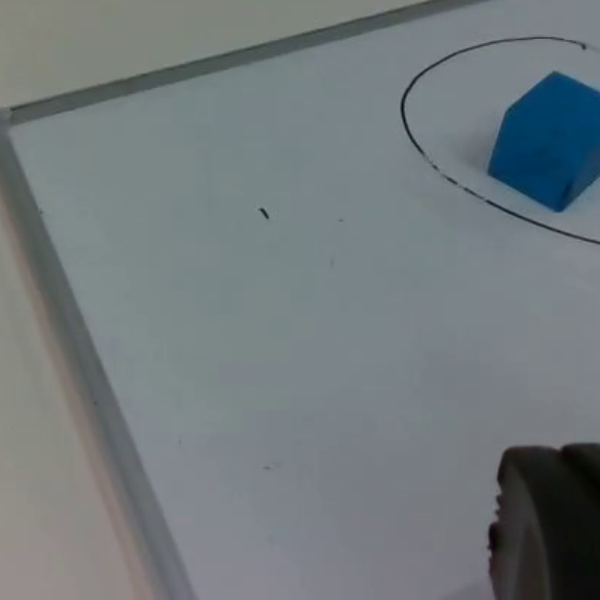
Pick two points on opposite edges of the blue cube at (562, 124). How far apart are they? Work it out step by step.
Real span ≈ 6.9 cm
Endpoints: (527, 196), (583, 84)
Span in the image = √((583 − 527)² + (196 − 84)²) = 125 px
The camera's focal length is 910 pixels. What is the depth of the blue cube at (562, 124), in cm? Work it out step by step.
Depth = focal length × real span ÷ span in the image = 910 × 6.9 ÷ 125 = 50.2 cm
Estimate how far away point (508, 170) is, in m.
0.536
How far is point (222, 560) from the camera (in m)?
0.390
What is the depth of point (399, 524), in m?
0.401
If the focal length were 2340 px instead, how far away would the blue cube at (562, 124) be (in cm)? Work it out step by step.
Depth = focal length × real span ÷ span in the image = 2340 × 6.9 ÷ 125 = 129.2 cm
